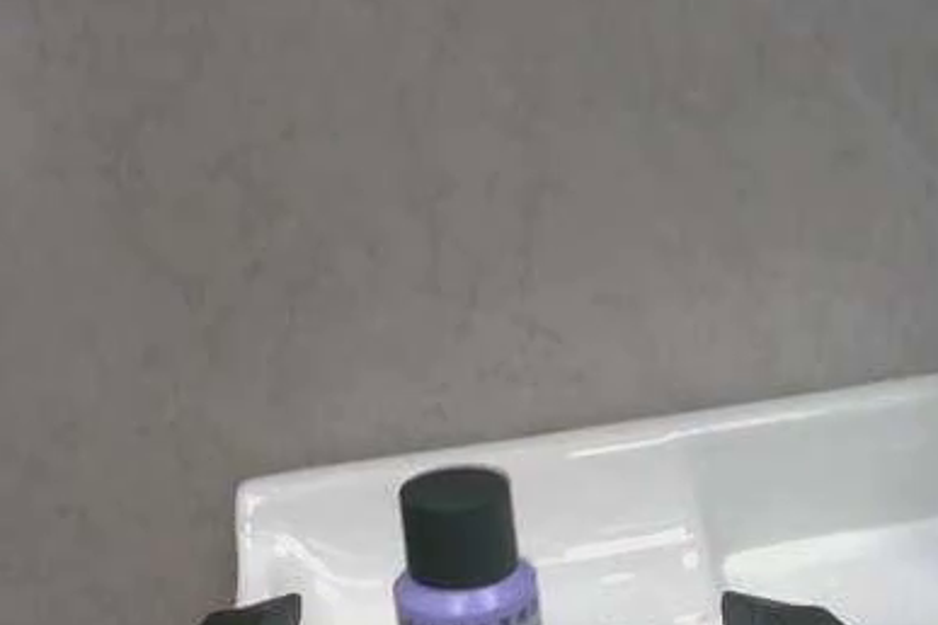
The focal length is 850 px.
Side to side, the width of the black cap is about 34 millimetres.
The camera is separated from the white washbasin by 389 millimetres.
